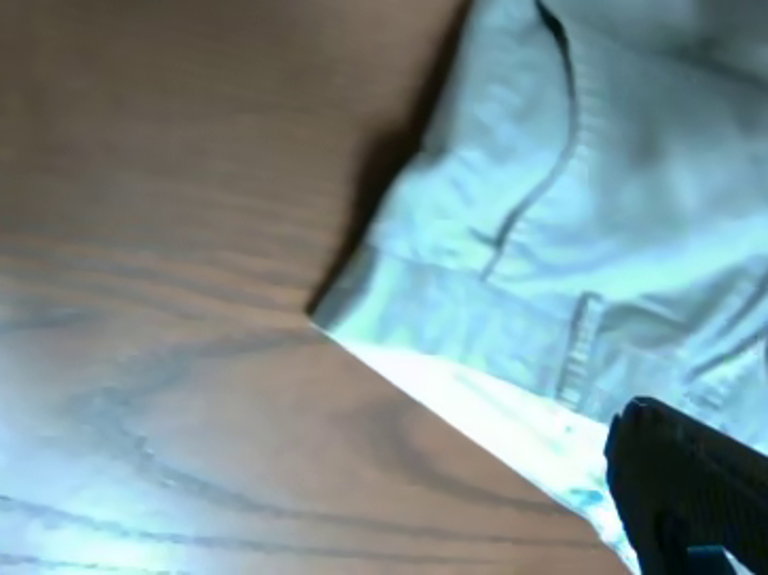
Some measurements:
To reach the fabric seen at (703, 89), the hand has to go right.
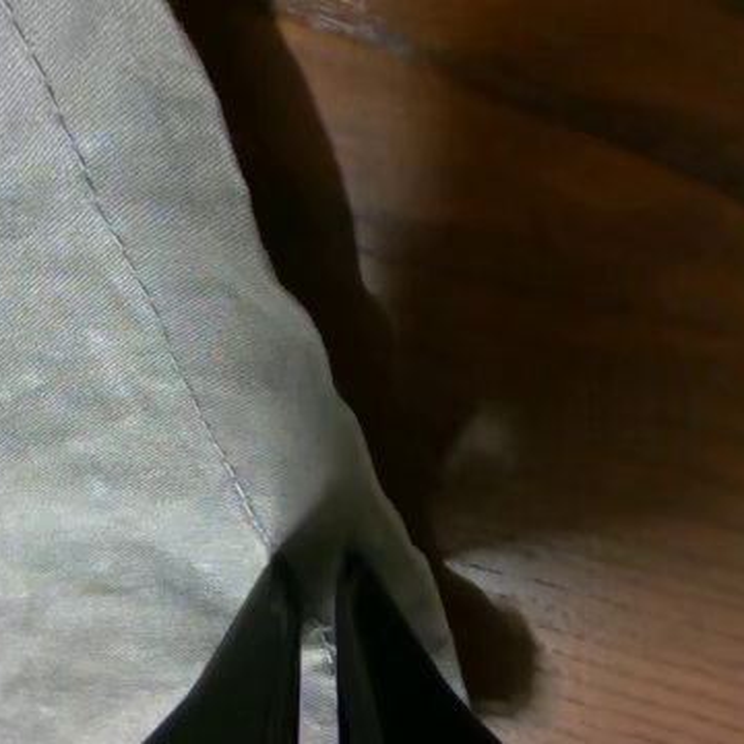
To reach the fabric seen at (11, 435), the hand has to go left.
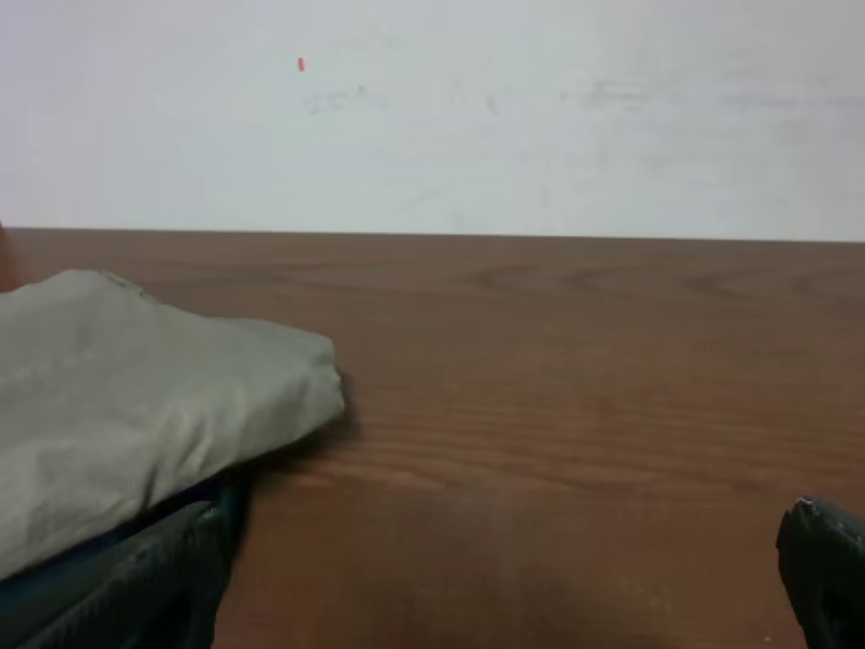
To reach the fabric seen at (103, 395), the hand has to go left.
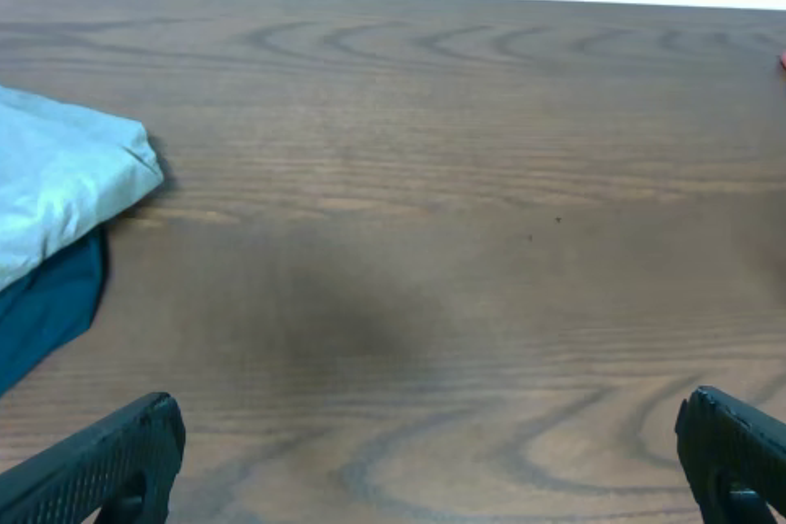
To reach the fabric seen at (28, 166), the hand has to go left.
